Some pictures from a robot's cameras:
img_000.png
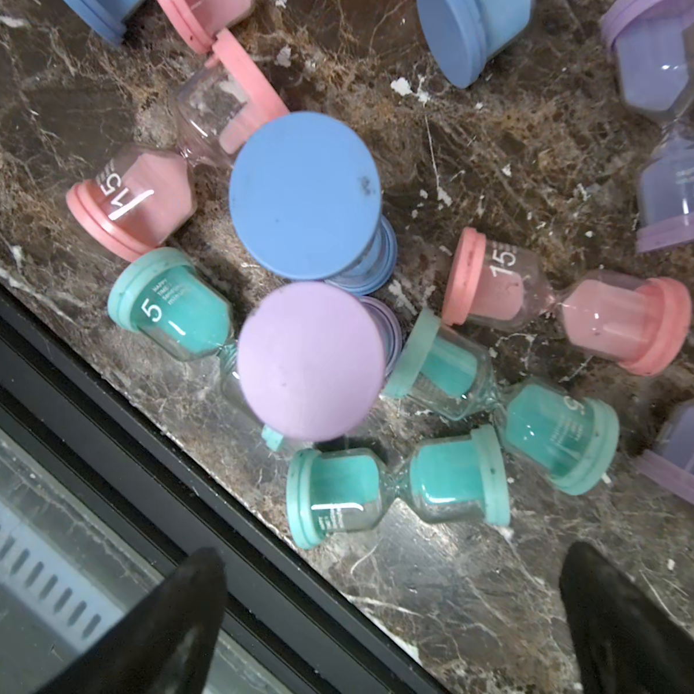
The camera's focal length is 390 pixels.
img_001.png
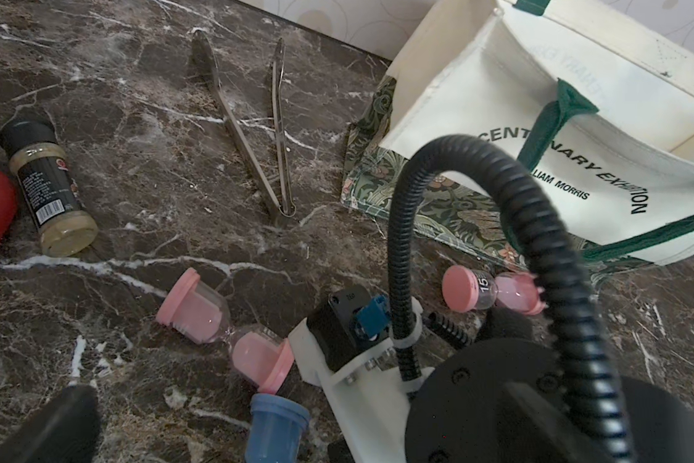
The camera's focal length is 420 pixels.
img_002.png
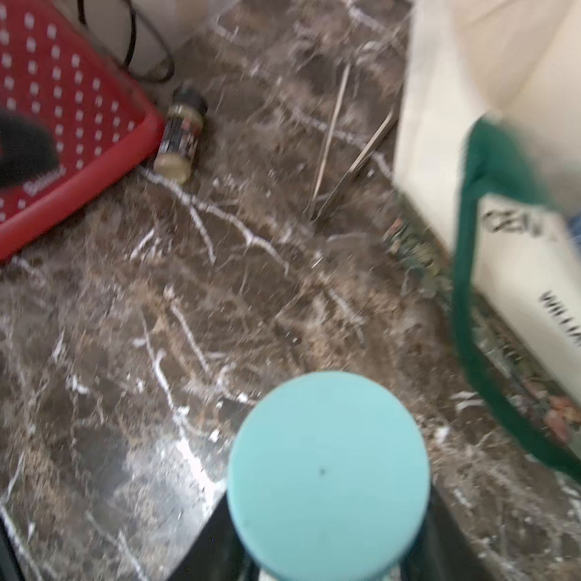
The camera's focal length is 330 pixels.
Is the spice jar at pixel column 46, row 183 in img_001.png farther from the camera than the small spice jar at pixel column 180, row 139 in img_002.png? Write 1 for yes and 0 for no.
0
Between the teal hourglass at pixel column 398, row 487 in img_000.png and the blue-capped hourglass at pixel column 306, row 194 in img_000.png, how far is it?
13.3 centimetres
